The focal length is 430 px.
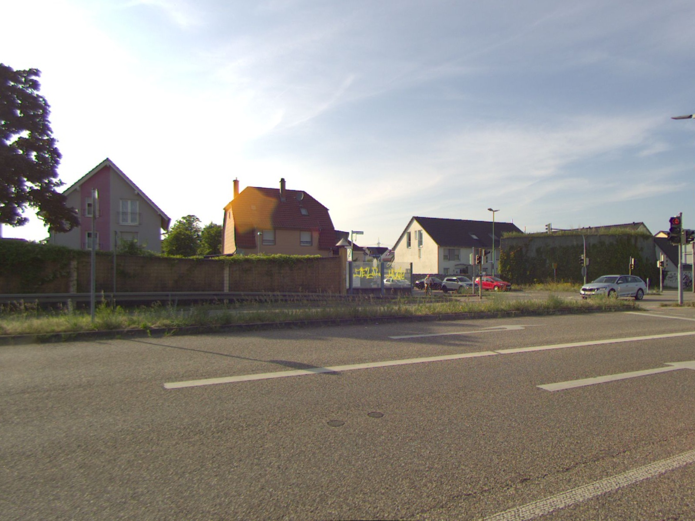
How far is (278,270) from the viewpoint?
71.8 feet

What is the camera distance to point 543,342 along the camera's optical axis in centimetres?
775

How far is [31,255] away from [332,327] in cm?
1489

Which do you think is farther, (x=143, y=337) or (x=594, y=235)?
(x=594, y=235)

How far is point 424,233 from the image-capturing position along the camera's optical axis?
6261 cm

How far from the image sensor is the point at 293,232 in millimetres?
44049

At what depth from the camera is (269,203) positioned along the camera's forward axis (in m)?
45.4

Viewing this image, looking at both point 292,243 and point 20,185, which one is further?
point 292,243

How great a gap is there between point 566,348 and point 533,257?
49.3m

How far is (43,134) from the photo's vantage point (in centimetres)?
2433

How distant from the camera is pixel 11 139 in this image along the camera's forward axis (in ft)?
74.7

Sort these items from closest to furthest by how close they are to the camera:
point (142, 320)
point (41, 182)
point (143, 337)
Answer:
point (143, 337) < point (142, 320) < point (41, 182)

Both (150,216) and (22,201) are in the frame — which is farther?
(150,216)

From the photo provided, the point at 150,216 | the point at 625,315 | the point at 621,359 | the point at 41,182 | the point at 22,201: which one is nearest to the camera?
the point at 621,359

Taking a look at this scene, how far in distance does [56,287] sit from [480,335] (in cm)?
1578

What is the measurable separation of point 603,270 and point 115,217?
51.8 metres

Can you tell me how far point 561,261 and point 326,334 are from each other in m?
50.3

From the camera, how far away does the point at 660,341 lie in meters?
8.17

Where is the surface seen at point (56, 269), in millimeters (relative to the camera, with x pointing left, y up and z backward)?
(11751, -353, -18139)

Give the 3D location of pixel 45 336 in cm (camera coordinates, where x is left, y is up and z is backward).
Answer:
(530, -128, -790)

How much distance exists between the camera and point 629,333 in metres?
8.97

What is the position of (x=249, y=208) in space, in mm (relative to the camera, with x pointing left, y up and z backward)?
(9842, 5070, -43921)

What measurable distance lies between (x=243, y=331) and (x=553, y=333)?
21.2 ft
